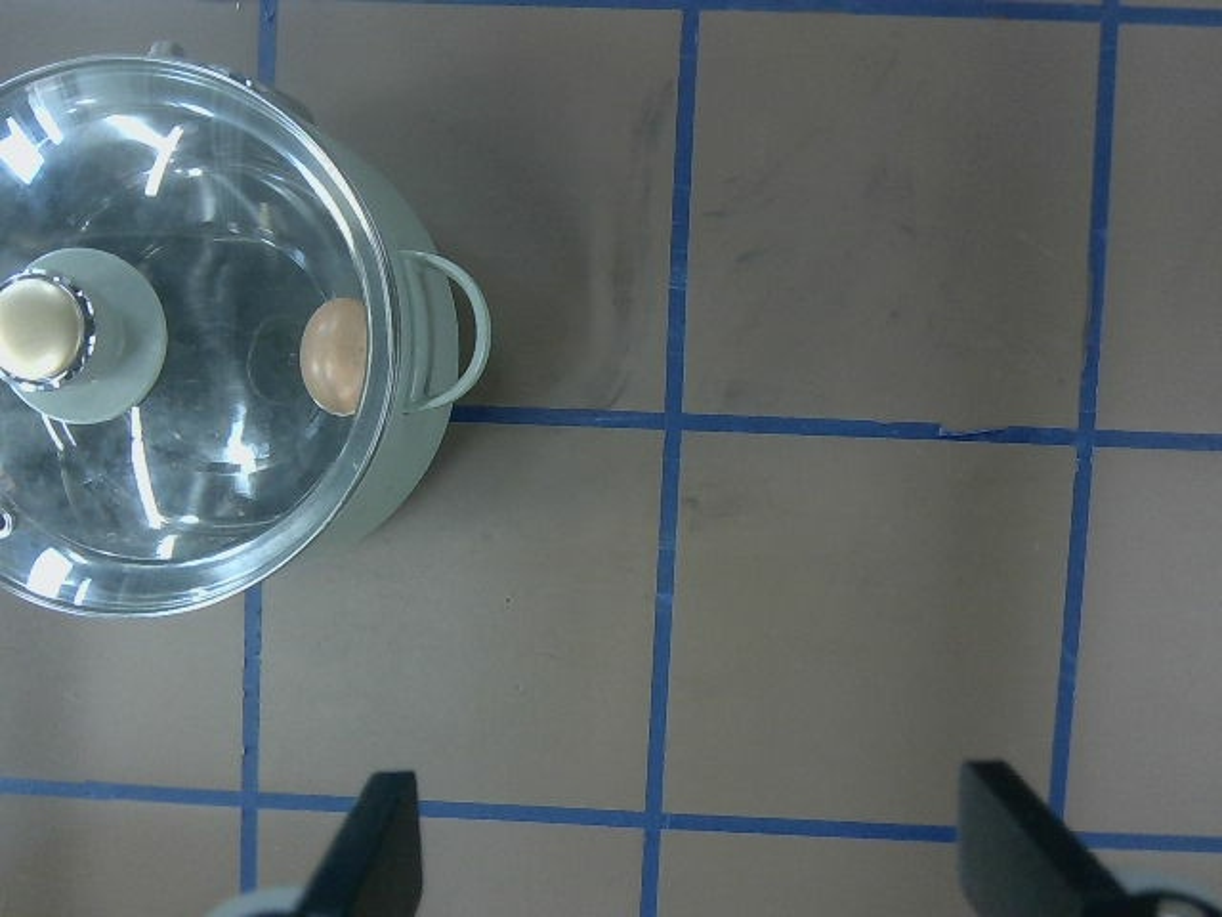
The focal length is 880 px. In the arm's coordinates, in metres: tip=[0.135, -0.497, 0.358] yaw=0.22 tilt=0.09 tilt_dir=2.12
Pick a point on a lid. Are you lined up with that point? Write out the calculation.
Lid: at (180, 224)
Going straight down, the gripper lands at: (657, 554)
Offset right in the image ~ -0.242 m
Offset up in the image ~ 0.182 m
Image right, in the arm's axes = (cos(yaw), sin(yaw)) = (cos(0.22), sin(0.22)) = (0.976, 0.218)
Image up, in the arm's axes = (-sin(yaw), cos(yaw)) = (-0.218, 0.976)
Move = offset right * image right + offset up * image up = -0.242 * (0.976, 0.218) + 0.182 * (-0.218, 0.976) = (-0.276, 0.125) m
New position = tip + move = (0.135, -0.497) + (-0.276, 0.125) = (-0.141, -0.372) m
Length of the move = sqrt((-0.276)**2 + 0.125**2) = 0.303 m
Lined up (within 0.02 m)? 0.303 >= 0.02, so no
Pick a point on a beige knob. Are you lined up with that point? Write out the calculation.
Beige knob: at (41, 314)
Going straight down, the gripper lands at: (657, 554)
Offset right in the image ~ -0.219 m
Offset up in the image ~ 0.113 m
Image right, in the arm's axes = (cos(yaw), sin(yaw)) = (cos(0.22), sin(0.22)) = (0.976, 0.218)
Image up, in the arm's axes = (-sin(yaw), cos(yaw)) = (-0.218, 0.976)
Move = offset right * image right + offset up * image up = -0.219 * (0.976, 0.218) + 0.113 * (-0.218, 0.976) = (-0.238, 0.063) m
New position = tip + move = (0.135, -0.497) + (-0.238, 0.063) = (-0.103, -0.434) m
Length of the move = sqrt((-0.238)**2 + 0.063**2) = 0.246 m
Lined up (within 0.02 m)? 0.246 >= 0.02, so no
